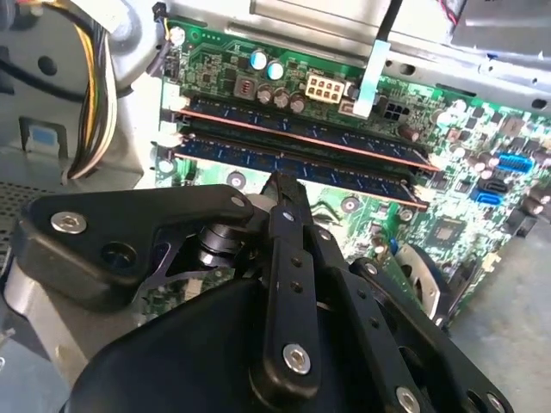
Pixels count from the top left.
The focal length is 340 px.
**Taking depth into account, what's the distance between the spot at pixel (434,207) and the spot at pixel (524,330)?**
Approximately 96 millimetres.

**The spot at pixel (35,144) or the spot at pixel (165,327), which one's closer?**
The spot at pixel (165,327).

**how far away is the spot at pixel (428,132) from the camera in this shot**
Approximately 199 millimetres.

